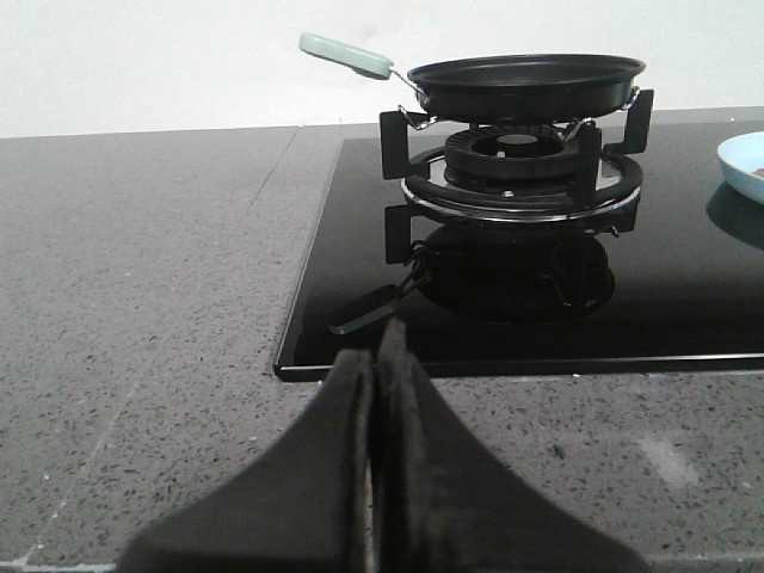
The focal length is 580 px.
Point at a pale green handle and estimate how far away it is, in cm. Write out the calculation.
Location: (373, 65)
Edges: (300, 40), (391, 71)
Apparent span = √((391 - 300)² + (71 - 40)²) = 96 px
True span ≈ 6.1 cm
Depth = focal length · true span / apparent span = 580 · 6.1 / 96 = 36.9 cm
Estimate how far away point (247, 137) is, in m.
0.666
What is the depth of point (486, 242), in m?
0.361
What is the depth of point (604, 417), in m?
0.221
